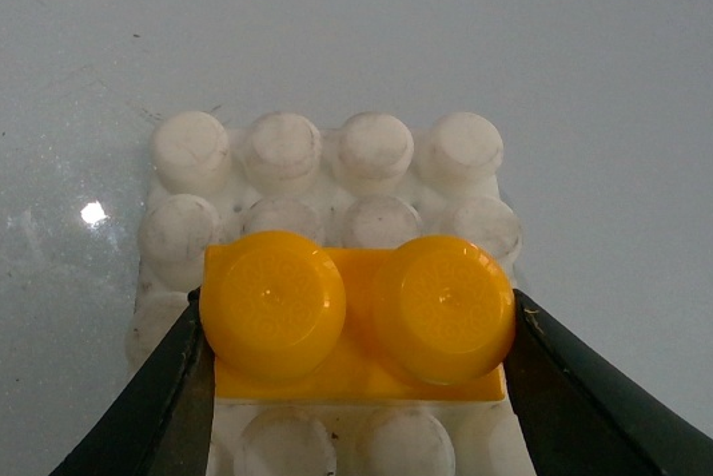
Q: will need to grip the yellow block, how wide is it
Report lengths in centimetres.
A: 2.8 centimeters
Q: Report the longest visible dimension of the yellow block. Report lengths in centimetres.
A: 5.2 centimeters
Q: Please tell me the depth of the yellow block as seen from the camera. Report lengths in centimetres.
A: 8.6 centimeters
